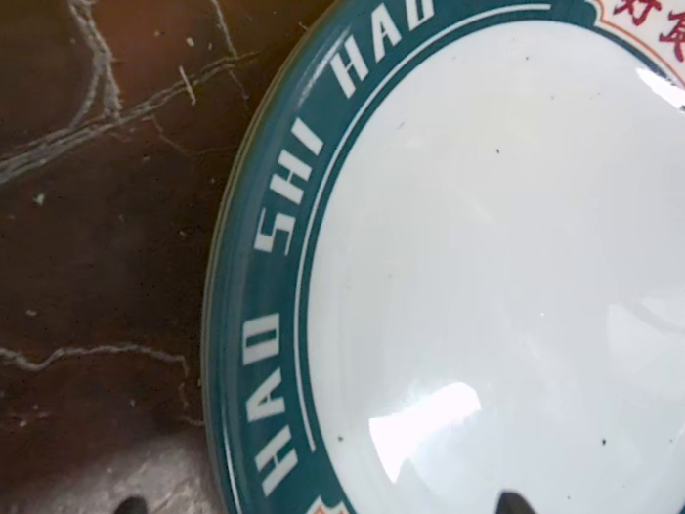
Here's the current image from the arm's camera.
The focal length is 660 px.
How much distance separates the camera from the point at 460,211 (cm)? 18.2 cm
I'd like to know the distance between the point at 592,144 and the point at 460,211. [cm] 4.9 cm
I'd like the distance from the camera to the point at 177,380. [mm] 162 mm
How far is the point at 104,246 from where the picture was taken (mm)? 152 mm
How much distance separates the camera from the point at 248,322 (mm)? 140 mm
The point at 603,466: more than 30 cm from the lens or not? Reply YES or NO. NO
